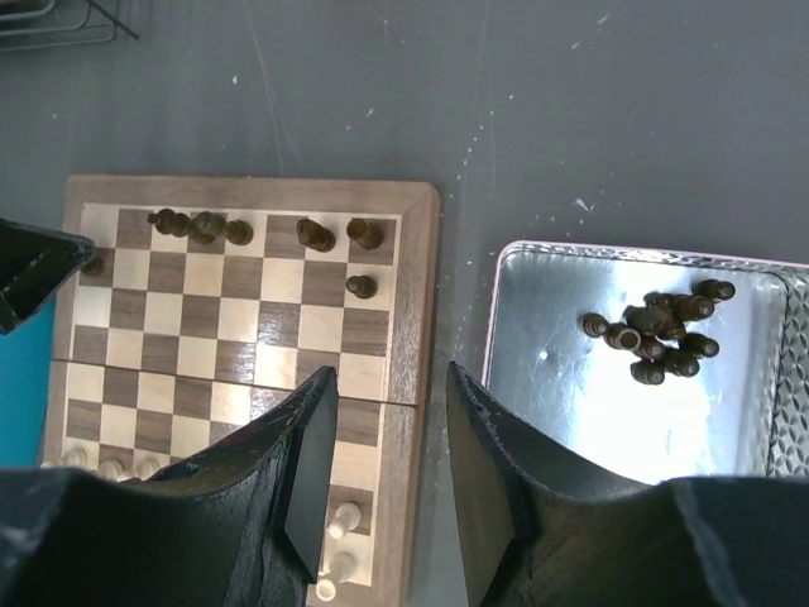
[request] Sideways, where's the dark pawn at [316, 237] compared to the fingertips, in centimetres?
[reply] 5.0 cm to the left
[request] you're the gripper. is the grey tray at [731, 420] less than 10 cm from your fingertips? True or false?
[reply] False
[request] Left/right offset of the board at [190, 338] with respect to the end effector, in centimetres?
[reply] 14.9 cm to the left
[request] i need the depth for the dark pawn at [316, 237]
Measure in centimetres.
[reply] ~30.5 cm
[request] What depth does the camera see the board at, in centimetres?
[reply] ~35.2 cm
